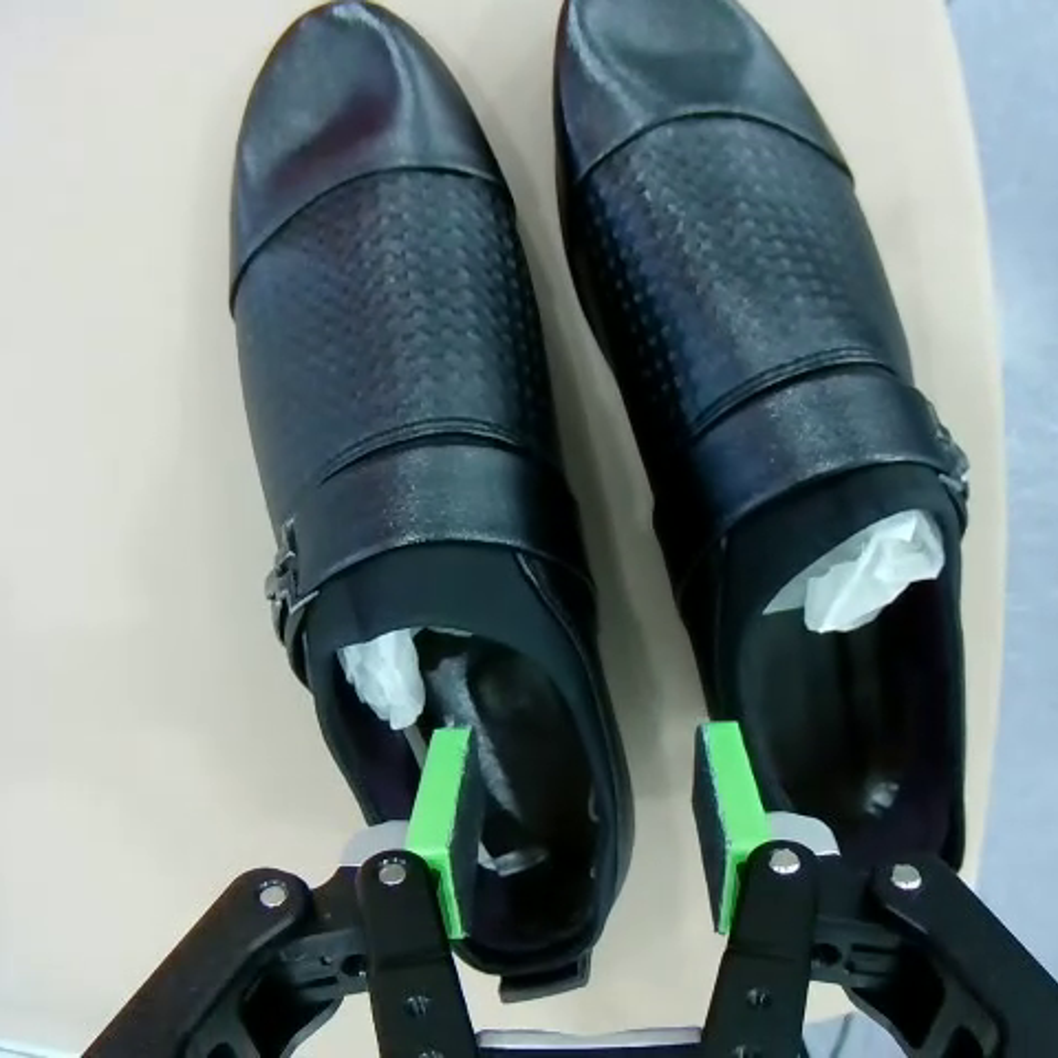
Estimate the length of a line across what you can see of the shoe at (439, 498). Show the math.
True size ≈ 6.6 cm
Edge pixels: (277, 531), (562, 474)
Size in pixels = √((562 − 277)² + (531 − 474)²) = 291 px
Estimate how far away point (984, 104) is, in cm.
100.5
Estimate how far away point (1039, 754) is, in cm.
129.1
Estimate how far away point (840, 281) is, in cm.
17.6
